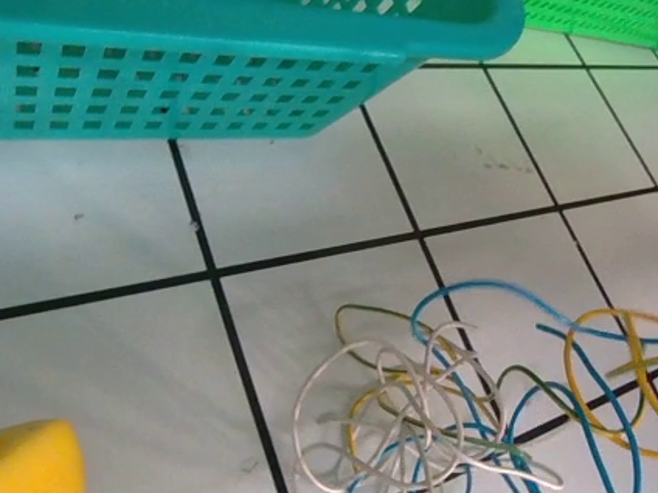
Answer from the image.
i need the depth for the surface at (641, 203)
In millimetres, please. 367mm
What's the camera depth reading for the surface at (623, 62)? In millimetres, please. 438mm
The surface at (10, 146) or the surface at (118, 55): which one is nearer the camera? The surface at (118, 55)
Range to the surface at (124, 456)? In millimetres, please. 198mm
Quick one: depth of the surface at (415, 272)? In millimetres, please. 274mm
